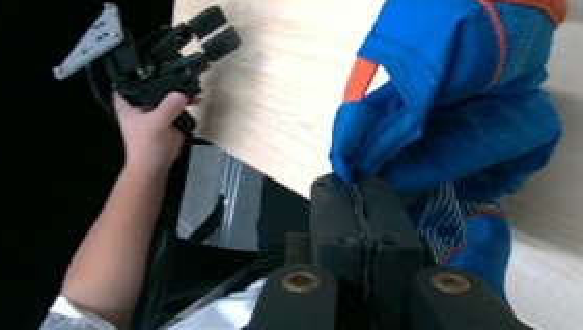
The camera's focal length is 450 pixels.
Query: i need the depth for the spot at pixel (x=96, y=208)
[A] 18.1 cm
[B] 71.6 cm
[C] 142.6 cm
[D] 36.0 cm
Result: C
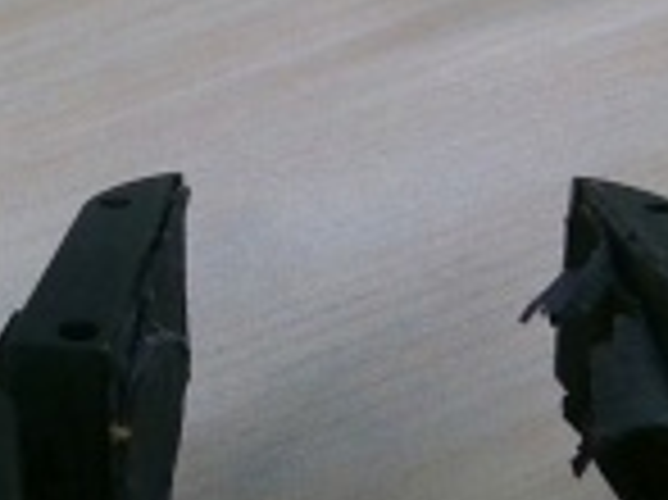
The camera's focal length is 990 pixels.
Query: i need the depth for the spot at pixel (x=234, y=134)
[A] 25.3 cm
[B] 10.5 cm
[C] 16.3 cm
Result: C
